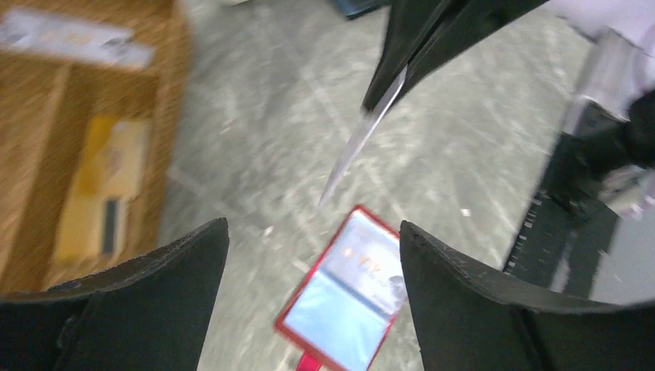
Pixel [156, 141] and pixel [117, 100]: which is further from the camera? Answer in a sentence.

Between pixel [117, 100] and pixel [156, 141], the one that lies farther from the camera is pixel [117, 100].

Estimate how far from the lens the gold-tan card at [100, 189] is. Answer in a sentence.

Seen from the camera, the gold-tan card at [100, 189] lies at a depth of 12.6 inches.

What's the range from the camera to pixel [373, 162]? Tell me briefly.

The scene depth at pixel [373, 162] is 15.9 inches.

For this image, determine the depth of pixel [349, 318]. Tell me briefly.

Looking through the camera, pixel [349, 318] is about 13.6 inches away.

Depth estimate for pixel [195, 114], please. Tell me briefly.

The distance between the lens and pixel [195, 114] is 14.5 inches.

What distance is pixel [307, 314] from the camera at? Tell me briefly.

The z-distance from the camera to pixel [307, 314] is 13.3 inches.

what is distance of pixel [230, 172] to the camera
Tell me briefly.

The depth of pixel [230, 172] is 14.1 inches.

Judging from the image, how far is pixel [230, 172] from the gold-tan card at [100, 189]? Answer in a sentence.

The real-world distance between pixel [230, 172] and the gold-tan card at [100, 189] is approximately 4.8 inches.

